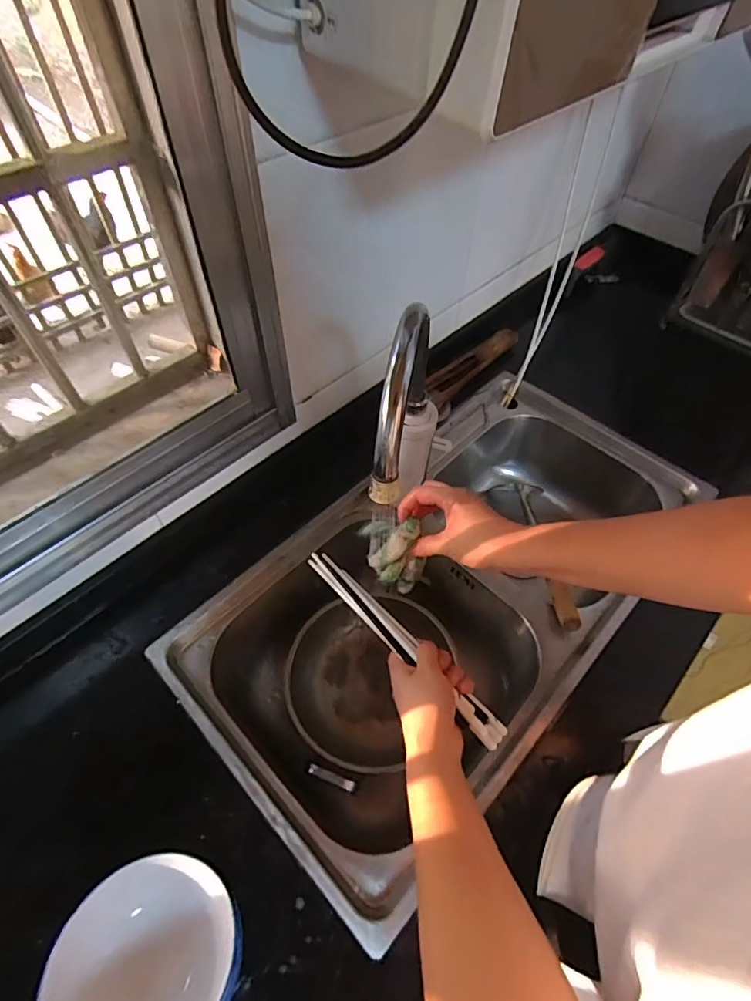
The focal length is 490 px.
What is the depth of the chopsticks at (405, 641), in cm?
52.0
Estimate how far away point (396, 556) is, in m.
0.492
